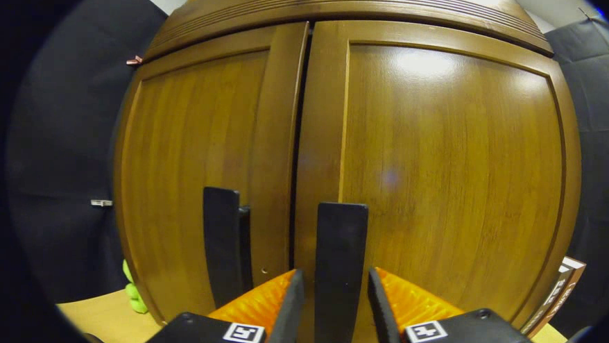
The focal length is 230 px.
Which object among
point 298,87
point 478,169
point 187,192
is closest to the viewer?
point 478,169

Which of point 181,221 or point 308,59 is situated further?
point 181,221

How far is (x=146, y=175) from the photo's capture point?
228 mm

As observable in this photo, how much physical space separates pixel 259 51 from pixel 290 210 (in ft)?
0.578

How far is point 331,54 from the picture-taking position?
0.558 ft

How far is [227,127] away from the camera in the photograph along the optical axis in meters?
0.197

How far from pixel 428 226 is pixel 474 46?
19.5 cm

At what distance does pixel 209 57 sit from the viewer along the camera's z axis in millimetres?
209

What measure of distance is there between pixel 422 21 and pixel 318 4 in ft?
0.367

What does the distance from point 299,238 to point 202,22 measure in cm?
33.0

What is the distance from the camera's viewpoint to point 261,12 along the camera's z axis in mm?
194

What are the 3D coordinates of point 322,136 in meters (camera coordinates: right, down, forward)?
(0.013, -0.031, 0.170)

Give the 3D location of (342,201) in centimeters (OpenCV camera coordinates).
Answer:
(2.9, 2.6, 16.6)

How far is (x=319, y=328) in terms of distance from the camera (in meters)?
0.130

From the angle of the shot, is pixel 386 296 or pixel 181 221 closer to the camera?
pixel 386 296

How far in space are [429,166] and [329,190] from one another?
0.260 feet

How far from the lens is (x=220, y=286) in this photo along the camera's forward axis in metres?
0.151

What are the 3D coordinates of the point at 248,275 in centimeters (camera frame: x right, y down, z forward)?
(-5.1, 10.1, 17.1)

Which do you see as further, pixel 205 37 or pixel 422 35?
pixel 205 37

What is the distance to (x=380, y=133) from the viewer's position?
0.159 metres

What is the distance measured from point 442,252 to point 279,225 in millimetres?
137

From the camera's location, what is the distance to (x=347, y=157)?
0.166 metres

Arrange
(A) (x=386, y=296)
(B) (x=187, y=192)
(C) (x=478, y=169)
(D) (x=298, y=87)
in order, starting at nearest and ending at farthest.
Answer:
(A) (x=386, y=296) → (C) (x=478, y=169) → (D) (x=298, y=87) → (B) (x=187, y=192)
